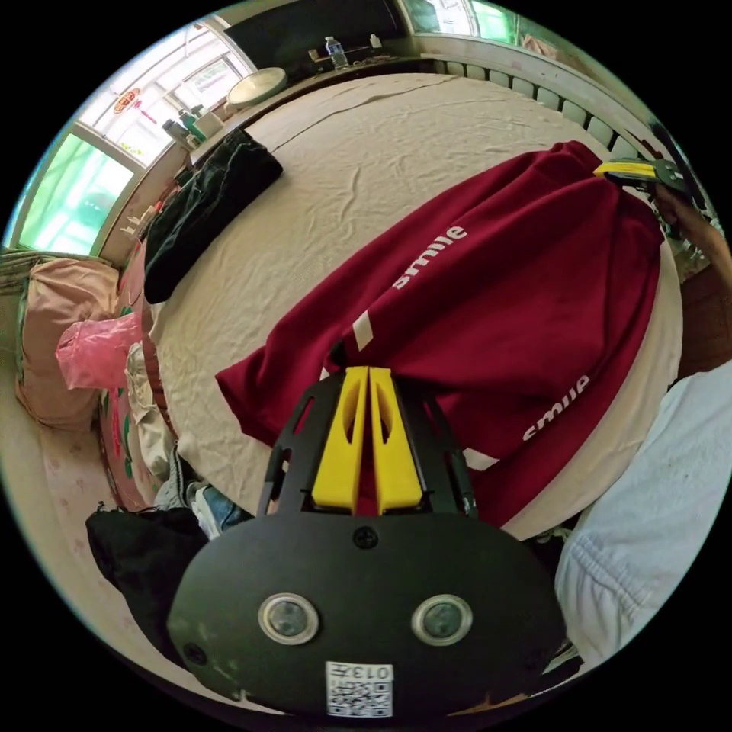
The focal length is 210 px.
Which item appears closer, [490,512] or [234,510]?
[490,512]

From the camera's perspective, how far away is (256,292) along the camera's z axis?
0.735 ft

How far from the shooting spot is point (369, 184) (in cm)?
20.8

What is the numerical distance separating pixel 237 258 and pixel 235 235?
55mm

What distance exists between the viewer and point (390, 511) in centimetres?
6.1

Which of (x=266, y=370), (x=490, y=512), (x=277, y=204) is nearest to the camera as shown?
(x=490, y=512)

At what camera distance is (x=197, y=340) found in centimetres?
24.3

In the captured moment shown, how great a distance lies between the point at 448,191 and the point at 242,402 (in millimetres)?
298

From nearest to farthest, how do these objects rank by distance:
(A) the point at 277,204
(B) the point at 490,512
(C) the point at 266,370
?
(B) the point at 490,512 < (C) the point at 266,370 < (A) the point at 277,204

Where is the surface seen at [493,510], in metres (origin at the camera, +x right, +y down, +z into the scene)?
(0.102, 0.113, 0.136)

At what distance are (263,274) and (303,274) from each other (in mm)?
59

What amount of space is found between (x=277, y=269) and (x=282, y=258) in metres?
0.016

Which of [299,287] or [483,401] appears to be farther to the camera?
[299,287]

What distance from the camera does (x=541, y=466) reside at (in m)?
0.131

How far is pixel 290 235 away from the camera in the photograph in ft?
0.733

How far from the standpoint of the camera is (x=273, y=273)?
0.726 ft

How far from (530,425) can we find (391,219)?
236 millimetres

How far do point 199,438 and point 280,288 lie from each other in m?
0.223

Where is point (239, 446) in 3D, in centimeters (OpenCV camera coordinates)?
(-14.8, 8.4, 20.9)

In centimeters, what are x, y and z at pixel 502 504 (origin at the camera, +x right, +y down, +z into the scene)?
(10.9, 10.7, 13.5)

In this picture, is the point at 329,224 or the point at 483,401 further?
the point at 329,224

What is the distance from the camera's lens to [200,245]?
256 millimetres

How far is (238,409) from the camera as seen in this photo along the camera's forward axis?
0.179 metres
